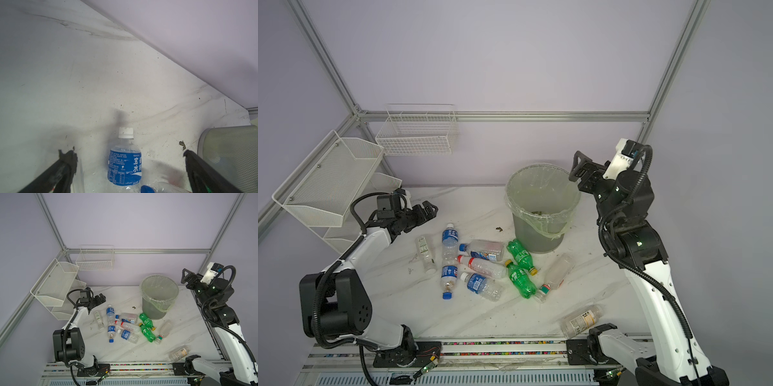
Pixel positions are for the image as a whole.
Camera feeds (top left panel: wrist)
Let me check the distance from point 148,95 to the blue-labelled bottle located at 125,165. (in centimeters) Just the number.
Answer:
18.4
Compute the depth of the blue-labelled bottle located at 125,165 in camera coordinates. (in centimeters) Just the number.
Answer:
18.8
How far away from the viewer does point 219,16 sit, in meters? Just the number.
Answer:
0.277
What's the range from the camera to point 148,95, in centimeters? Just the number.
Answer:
31.9
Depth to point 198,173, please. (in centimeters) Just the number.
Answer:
7.7
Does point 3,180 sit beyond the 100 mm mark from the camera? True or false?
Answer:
true
